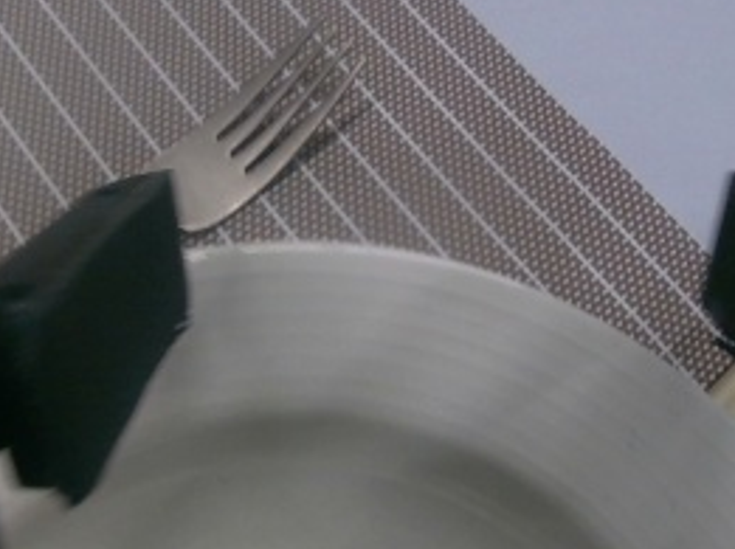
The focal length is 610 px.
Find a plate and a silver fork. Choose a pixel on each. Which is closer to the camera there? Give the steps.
Plate: at (406, 434), depth ≈ 11.6 cm
Silver fork: at (226, 159), depth ≈ 15.3 cm
Compare the depths: 11.6 < 15.3
Answer: plate
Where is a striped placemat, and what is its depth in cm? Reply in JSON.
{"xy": [32, 46], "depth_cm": 15.9}
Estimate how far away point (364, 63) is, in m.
0.16
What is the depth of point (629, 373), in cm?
11.2
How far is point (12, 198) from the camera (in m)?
0.15
